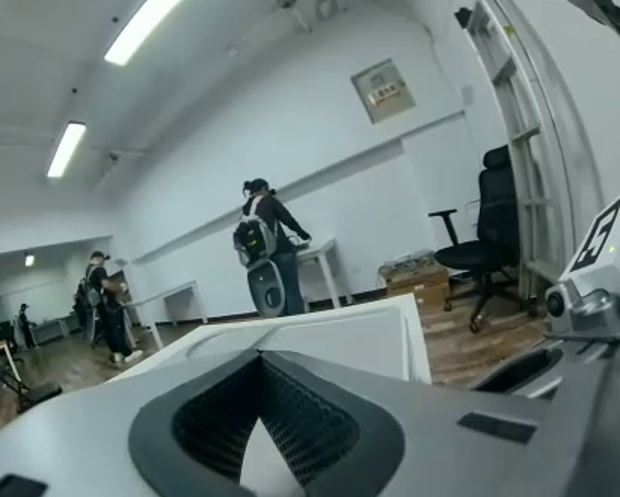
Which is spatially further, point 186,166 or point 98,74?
point 186,166

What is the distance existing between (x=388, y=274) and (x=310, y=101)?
2012mm

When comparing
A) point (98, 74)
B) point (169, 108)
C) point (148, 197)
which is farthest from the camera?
point (148, 197)

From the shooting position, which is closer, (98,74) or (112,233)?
(98,74)

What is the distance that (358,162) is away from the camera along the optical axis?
2.38 meters

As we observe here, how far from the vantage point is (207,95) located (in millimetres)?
2581

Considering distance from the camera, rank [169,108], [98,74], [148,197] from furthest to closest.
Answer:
[148,197], [169,108], [98,74]

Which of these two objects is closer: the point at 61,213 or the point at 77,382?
the point at 77,382

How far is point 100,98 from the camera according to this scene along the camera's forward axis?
1.80 metres

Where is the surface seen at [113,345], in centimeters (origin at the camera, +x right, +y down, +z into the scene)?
(-265.5, 142.4, 231.7)

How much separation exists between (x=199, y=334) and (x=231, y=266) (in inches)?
105.67

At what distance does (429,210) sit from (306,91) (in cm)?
183.1

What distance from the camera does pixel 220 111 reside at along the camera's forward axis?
2.58 m

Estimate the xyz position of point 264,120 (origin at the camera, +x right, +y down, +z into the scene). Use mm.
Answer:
(-497, -1551, 2469)

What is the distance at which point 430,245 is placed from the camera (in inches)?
93.27

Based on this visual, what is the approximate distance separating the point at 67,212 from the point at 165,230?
2127 mm

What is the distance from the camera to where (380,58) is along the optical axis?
1.98 m

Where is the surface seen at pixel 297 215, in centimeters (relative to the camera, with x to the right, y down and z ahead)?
(-13.7, -39.5, 269.4)

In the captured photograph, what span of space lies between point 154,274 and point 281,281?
10.921ft

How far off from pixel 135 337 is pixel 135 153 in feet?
11.35

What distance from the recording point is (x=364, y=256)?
8.471 ft

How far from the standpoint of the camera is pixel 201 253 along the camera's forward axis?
3243 millimetres

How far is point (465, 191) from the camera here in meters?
2.08
